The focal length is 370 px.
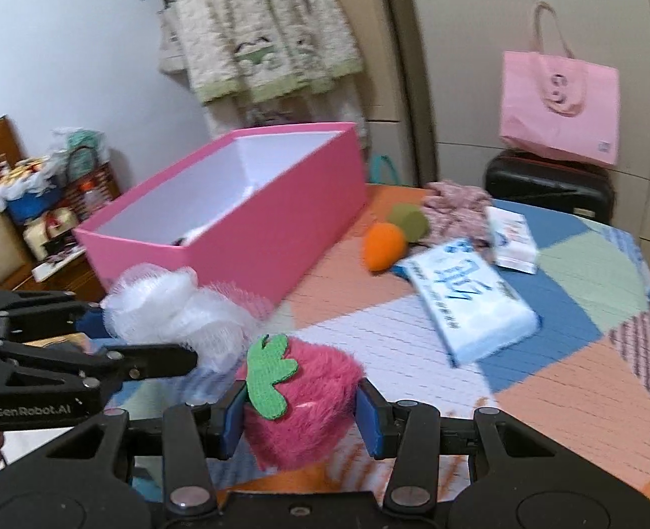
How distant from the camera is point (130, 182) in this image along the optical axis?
138.4 centimetres

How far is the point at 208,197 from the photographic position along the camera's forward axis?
1.672ft

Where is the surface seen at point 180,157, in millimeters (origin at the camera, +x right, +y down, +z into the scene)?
(-628, -489, 1521)

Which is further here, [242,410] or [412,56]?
[412,56]

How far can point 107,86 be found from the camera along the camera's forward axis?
1.176m

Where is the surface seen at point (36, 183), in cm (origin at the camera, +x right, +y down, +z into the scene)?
(-89.9, -28.9, 90.1)

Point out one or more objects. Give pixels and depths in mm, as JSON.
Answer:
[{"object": "pink strawberry sponge", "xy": [305, 404], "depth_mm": 120}, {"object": "box", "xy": [245, 223], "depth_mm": 294}, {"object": "small white pack", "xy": [512, 238], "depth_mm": 322}, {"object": "pouf", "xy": [175, 308], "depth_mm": 182}, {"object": "patchwork tablecloth", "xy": [555, 399], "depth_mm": 208}]

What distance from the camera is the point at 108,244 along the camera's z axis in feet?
0.965

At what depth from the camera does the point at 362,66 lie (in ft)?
3.661

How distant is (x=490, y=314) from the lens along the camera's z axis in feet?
0.870

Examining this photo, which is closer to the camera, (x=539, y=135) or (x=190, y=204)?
(x=190, y=204)

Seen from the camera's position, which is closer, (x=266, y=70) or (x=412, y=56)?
(x=266, y=70)

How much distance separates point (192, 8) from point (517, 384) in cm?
108.4

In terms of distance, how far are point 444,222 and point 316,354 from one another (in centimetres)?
28.0

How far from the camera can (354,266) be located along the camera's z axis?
0.377m

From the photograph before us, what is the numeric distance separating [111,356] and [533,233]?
16.00 inches

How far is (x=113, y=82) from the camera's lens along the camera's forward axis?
3.897 feet

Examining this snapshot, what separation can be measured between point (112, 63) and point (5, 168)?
1.929 ft
